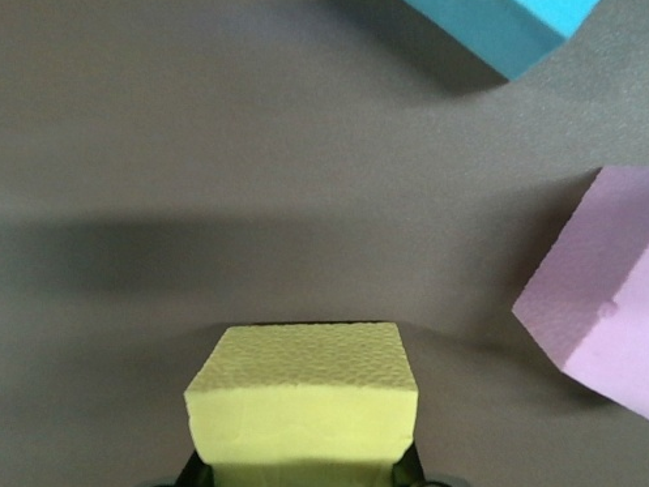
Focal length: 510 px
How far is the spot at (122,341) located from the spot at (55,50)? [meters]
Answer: ~0.112 m
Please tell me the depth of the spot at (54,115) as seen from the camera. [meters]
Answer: ~0.194 m
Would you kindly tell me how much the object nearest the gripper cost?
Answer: I'm sorry, but I can't tell its price from a photo.
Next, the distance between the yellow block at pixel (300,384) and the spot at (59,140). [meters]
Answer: ~0.140 m
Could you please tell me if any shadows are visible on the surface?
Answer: Yes, there are shadows.
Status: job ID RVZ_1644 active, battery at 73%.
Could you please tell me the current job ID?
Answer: RVZ_1644
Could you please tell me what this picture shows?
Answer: It shows a yellow block between the gripper's fingers at the bottom edge, with a pink block and a blue block partly in view on a greyish surface.
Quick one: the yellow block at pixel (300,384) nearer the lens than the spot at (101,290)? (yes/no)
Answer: Yes
